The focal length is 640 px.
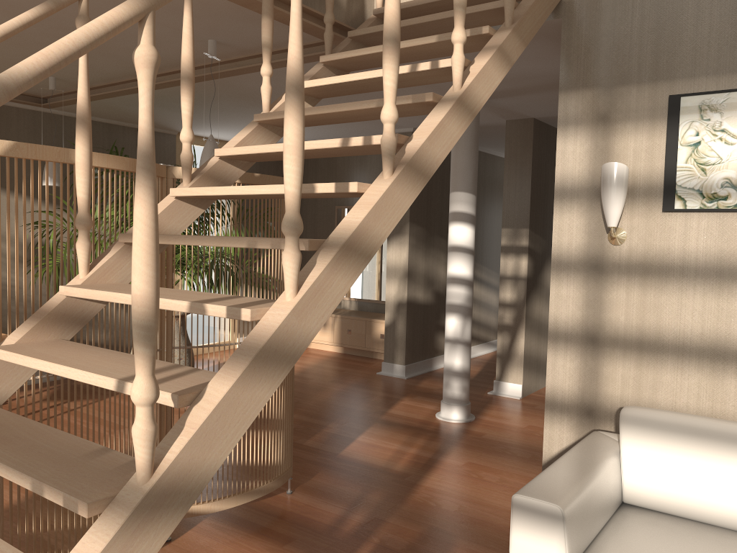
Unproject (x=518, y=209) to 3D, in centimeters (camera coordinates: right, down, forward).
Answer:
(129, -57, 549)

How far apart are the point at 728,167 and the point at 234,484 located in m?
2.83

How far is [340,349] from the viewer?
7444mm

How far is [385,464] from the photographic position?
3.85 m

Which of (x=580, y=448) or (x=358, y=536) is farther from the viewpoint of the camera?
(x=358, y=536)

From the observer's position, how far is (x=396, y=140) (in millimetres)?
1900

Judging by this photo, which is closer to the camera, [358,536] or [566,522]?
[566,522]

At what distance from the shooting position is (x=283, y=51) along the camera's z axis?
3853 millimetres

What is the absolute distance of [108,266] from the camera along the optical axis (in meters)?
2.17

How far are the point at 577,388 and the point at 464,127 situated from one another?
144 cm

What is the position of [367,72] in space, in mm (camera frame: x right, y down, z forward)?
(-4, -827, 2586)

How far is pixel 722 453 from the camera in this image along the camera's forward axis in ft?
7.31

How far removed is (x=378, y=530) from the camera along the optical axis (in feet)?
9.77

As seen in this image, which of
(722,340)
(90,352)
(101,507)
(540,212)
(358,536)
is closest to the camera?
(101,507)

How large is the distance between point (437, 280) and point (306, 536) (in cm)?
404

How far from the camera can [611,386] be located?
2891mm

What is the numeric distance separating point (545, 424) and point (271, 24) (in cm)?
222

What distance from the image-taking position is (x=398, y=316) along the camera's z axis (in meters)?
6.24

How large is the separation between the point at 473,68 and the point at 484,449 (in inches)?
104

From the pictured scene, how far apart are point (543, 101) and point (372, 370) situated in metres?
3.14

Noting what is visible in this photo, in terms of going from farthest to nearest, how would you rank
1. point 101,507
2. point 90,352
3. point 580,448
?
point 580,448, point 90,352, point 101,507

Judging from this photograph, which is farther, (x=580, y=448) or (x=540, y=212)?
(x=540, y=212)

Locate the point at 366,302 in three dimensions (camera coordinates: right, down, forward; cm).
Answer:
(-2, 31, 774)
